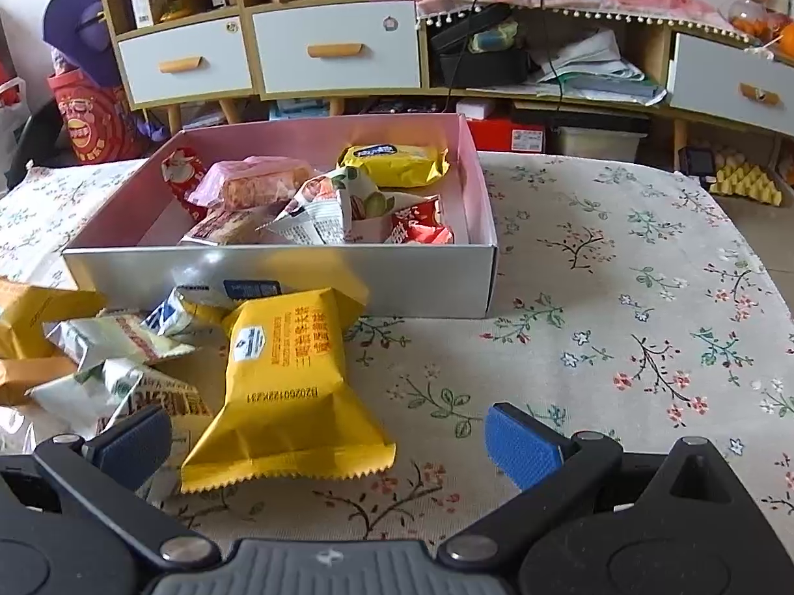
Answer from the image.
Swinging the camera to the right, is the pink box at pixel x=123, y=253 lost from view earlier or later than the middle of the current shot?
Earlier
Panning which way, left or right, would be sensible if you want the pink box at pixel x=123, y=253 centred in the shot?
Left
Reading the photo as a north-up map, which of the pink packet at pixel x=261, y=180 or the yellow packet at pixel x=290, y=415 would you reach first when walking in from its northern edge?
The pink packet
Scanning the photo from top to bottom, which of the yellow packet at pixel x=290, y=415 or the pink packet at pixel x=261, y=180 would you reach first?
The pink packet
